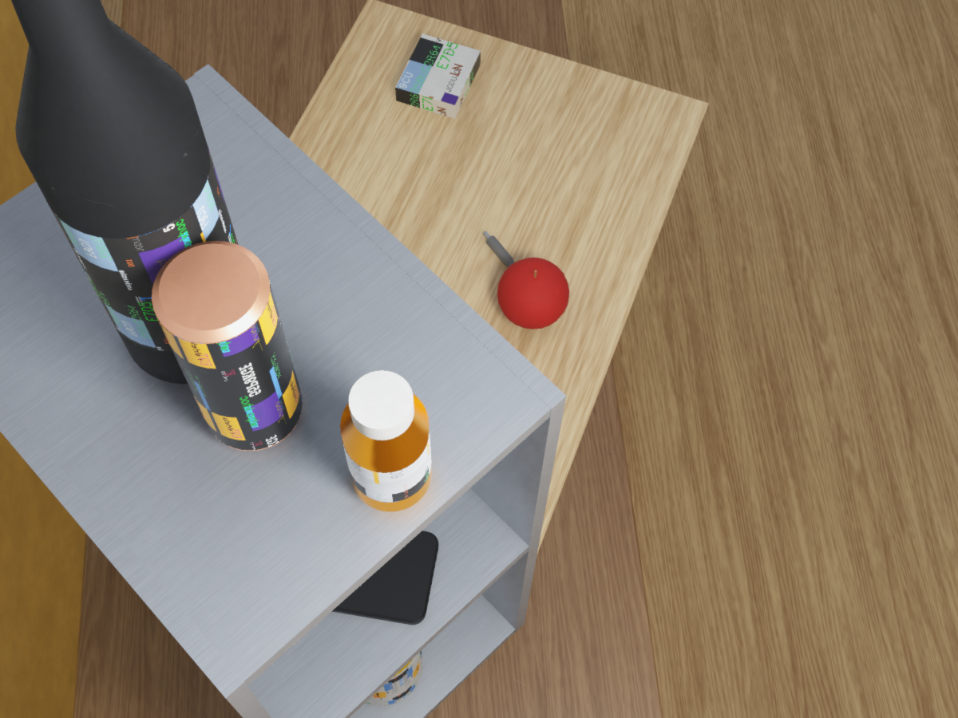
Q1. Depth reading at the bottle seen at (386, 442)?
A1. It's 1.9 feet away.

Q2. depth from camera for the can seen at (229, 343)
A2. Roughly 1.8 feet from the viewpoint.

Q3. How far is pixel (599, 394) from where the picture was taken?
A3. The camera is 4.0 feet from pixel (599, 394).

